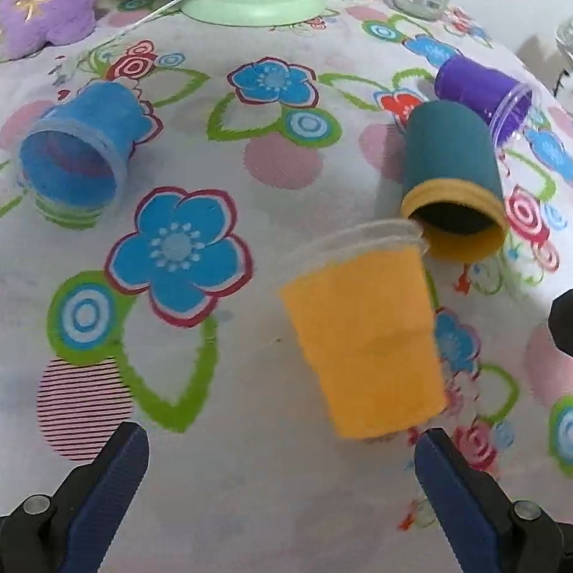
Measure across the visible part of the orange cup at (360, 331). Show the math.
Real span ~ 6.0 cm
Opposite edges: (299, 345), (434, 316)
Span in pixels = sqrt((434 - 299)**2 + (345 - 316)**2) = 138 px
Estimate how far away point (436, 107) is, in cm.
21.4
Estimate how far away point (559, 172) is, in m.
0.280
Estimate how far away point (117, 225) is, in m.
0.220
